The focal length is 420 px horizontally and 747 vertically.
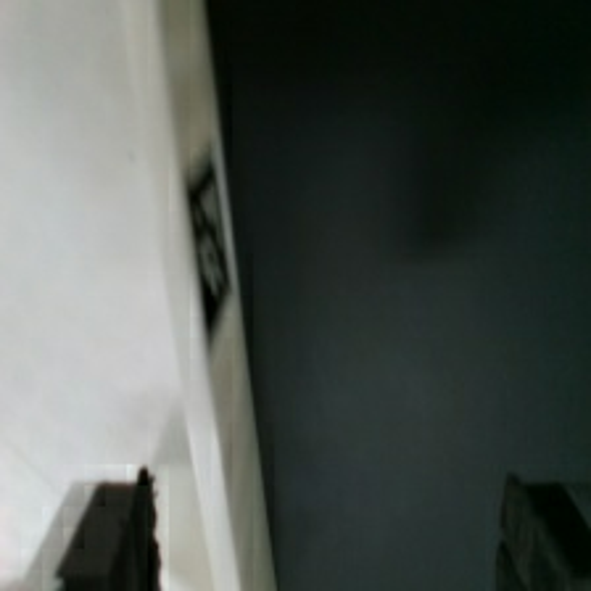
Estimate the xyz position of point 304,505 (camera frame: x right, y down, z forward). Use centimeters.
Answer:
(0.2, 4.3, 14.8)

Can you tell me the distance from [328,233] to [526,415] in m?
0.073

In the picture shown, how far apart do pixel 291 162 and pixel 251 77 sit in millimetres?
17

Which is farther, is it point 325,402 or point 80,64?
point 325,402

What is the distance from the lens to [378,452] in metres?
0.142

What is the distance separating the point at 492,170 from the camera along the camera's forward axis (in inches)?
4.66

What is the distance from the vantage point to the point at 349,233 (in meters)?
0.124

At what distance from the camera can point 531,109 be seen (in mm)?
114

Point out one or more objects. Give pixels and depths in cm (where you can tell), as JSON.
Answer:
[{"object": "black-and-white tag", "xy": [204, 238]}, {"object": "slab", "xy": [80, 265], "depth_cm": 12.6}]

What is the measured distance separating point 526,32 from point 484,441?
0.072 m

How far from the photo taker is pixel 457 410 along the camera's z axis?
13.6 cm

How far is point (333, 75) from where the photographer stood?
11.4 centimetres

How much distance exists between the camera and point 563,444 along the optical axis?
13.7 centimetres

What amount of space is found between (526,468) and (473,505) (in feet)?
0.060

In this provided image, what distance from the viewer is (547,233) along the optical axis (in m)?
0.122

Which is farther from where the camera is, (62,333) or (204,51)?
(62,333)

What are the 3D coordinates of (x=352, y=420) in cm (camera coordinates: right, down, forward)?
(1.8, 2.4, 13.9)

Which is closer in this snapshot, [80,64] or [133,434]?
[80,64]
